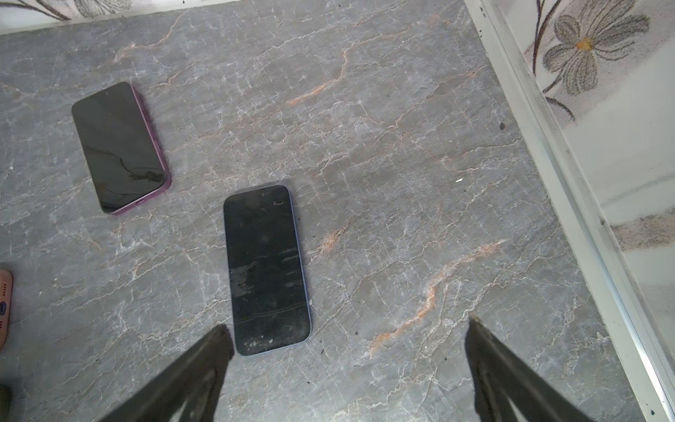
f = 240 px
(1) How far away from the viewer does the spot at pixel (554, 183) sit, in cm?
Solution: 27.0 centimetres
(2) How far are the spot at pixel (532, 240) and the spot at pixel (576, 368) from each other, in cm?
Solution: 11.2 centimetres
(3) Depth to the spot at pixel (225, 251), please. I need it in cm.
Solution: 24.6 centimetres
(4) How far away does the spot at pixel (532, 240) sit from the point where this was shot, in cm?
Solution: 25.2 centimetres
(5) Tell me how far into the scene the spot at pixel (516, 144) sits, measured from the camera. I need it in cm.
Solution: 28.3 centimetres
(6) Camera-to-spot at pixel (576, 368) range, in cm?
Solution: 22.0 centimetres
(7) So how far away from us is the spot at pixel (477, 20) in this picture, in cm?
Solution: 33.7 centimetres
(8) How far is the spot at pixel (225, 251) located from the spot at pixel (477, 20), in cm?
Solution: 43.3 centimetres
